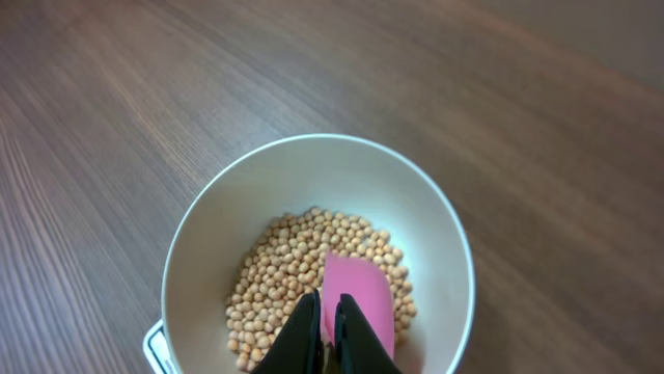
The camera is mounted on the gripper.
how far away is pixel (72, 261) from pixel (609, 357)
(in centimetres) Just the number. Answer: 44.9
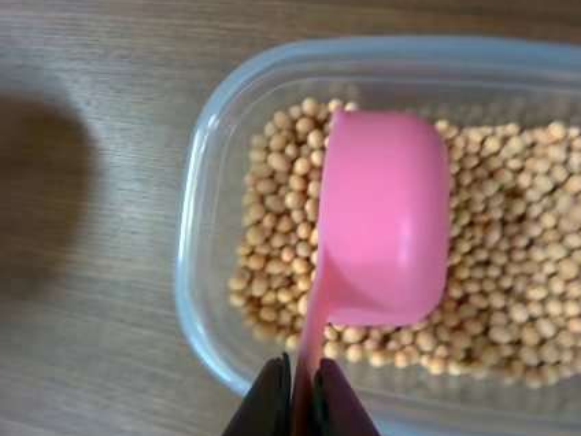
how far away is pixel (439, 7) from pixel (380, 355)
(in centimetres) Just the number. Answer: 15.8
